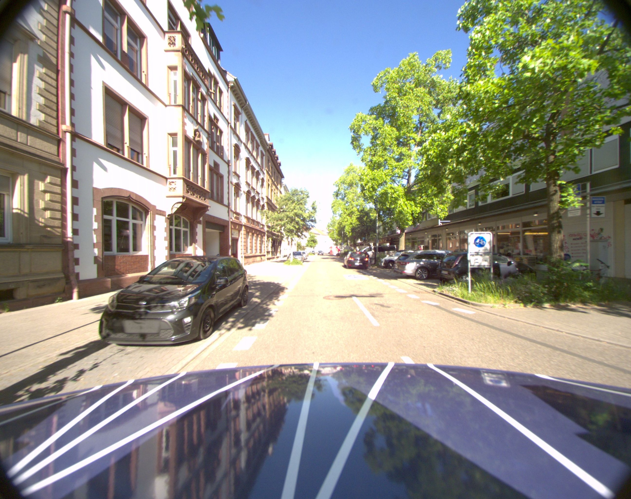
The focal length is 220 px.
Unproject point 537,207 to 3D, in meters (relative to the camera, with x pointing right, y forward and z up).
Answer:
(11.63, 11.66, 2.34)

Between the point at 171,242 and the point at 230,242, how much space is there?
681cm

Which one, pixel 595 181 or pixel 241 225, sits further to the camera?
pixel 241 225

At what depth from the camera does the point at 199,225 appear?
14055 mm

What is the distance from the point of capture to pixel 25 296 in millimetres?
5707

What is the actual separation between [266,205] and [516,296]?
28925 mm

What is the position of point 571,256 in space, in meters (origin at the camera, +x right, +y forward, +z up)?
(13.76, 11.95, -0.25)

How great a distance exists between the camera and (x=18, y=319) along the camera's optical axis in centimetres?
531

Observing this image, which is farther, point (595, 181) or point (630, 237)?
point (595, 181)

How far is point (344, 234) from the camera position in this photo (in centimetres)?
5256

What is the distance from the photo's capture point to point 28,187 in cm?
586

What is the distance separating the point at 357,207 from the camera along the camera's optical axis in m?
46.2

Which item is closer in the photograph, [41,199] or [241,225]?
[41,199]

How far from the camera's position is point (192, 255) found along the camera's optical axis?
44.1 ft

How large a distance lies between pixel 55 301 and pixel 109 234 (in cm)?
387

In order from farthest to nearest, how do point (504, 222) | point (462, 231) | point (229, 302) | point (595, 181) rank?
1. point (462, 231)
2. point (504, 222)
3. point (595, 181)
4. point (229, 302)

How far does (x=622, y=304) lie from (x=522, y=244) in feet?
34.7

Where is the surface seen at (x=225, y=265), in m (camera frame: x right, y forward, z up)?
(-2.32, 5.61, -0.35)

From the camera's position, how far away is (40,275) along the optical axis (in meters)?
6.08

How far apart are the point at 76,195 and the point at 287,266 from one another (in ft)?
52.8

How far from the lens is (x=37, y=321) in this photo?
17.1ft

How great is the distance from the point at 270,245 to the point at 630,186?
105ft

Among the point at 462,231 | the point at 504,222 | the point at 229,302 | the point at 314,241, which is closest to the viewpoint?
the point at 229,302
